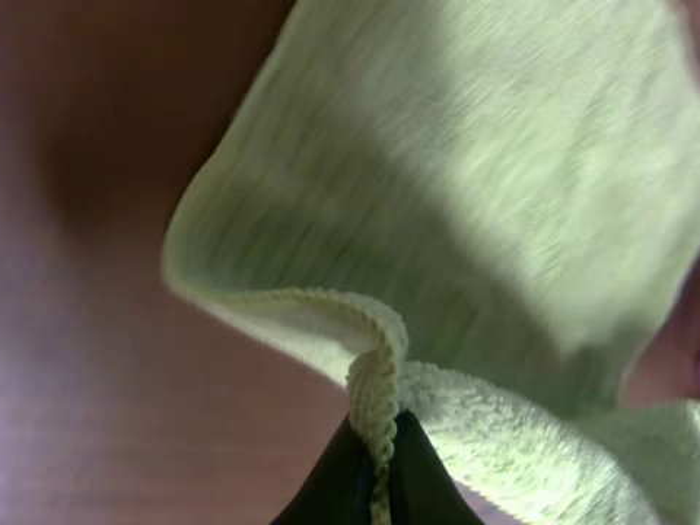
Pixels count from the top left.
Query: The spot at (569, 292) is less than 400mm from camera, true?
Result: Yes
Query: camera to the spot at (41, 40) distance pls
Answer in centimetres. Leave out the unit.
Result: 10.1
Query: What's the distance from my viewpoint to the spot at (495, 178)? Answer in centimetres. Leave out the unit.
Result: 18.3
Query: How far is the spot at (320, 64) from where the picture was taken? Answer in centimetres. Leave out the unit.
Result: 13.4
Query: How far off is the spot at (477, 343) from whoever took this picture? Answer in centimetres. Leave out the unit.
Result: 20.3
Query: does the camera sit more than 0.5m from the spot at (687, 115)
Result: No
